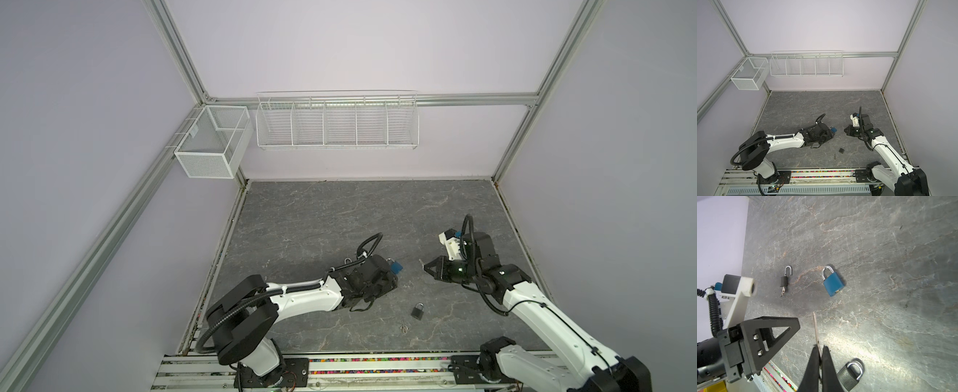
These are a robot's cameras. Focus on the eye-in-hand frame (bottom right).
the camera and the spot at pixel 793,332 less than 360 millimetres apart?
Yes.
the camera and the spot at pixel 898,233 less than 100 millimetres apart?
No.
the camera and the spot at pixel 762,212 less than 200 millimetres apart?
No.
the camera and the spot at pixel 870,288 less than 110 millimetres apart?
No.
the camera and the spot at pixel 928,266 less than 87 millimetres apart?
No.
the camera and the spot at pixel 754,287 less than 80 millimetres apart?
No.
